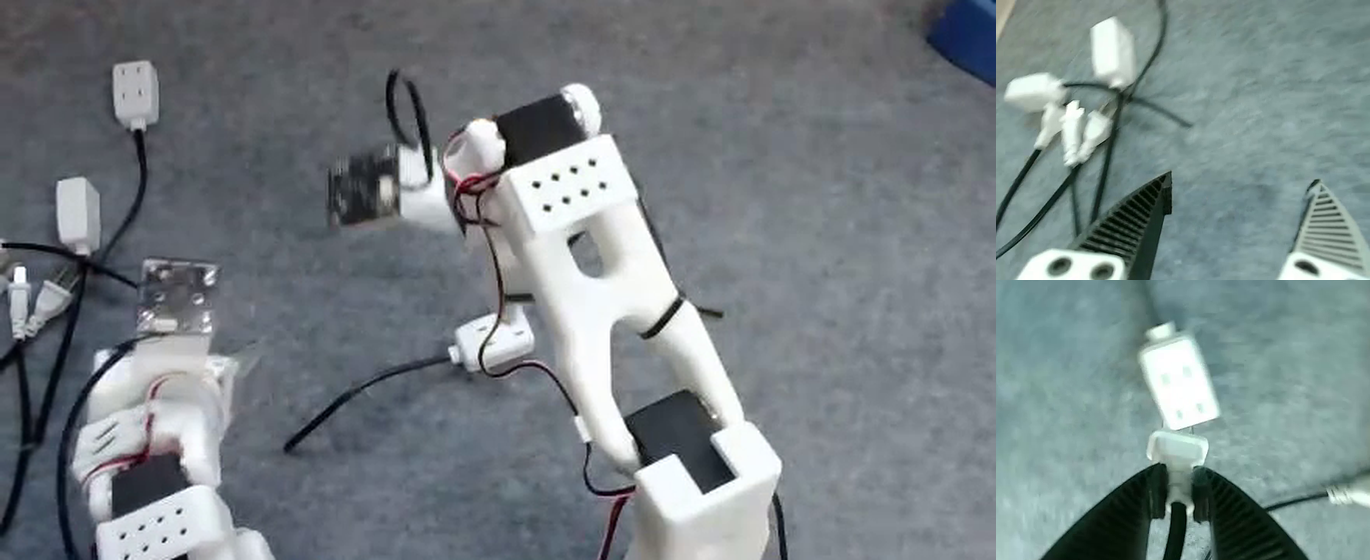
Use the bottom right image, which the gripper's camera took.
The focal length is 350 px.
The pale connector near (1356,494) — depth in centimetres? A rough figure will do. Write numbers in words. twenty-two centimetres
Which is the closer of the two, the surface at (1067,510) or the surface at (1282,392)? the surface at (1282,392)
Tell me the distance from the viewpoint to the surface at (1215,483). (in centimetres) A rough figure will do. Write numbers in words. twelve centimetres
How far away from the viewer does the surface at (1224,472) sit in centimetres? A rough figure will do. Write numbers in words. twenty-two centimetres
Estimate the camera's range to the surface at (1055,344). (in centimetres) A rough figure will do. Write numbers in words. nineteen centimetres
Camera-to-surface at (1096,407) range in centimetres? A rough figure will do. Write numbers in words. twenty-one centimetres
